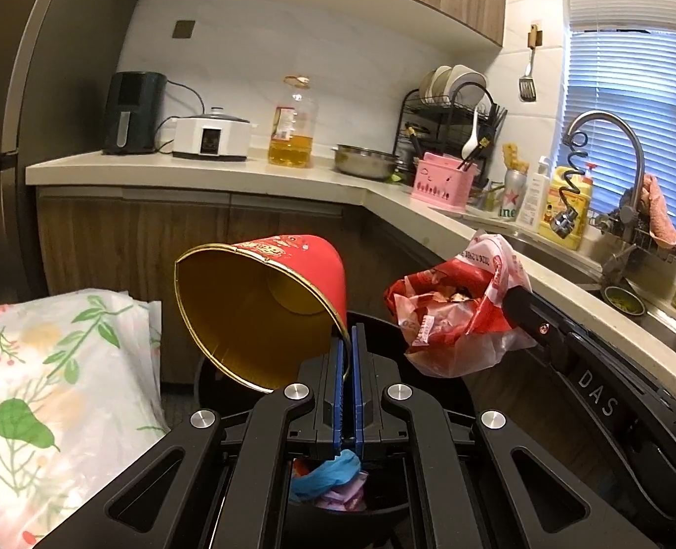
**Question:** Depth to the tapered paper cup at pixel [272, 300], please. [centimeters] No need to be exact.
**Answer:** Approx. 17 cm

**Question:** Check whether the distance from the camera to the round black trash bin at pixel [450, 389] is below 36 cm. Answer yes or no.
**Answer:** Yes

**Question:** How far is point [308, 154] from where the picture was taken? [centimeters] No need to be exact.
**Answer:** Approx. 102 cm

